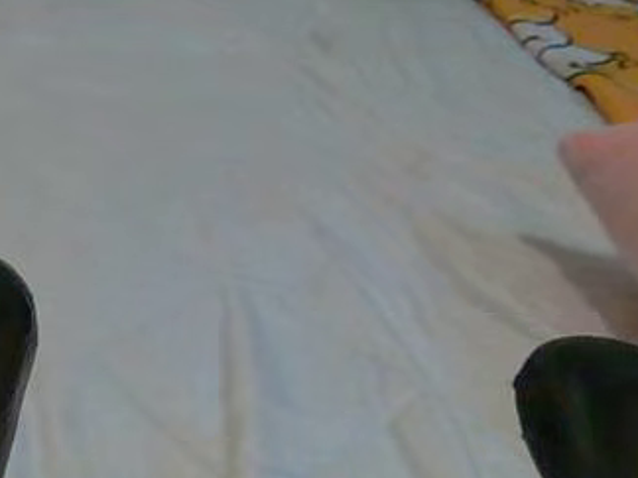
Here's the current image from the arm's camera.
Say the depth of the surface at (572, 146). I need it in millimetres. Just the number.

520

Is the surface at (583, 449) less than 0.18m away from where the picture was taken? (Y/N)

Y

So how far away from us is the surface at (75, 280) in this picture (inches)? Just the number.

16.0

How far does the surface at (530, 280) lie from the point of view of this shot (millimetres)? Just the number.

515

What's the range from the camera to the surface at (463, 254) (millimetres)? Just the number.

528

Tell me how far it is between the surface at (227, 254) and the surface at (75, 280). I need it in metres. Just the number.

0.093

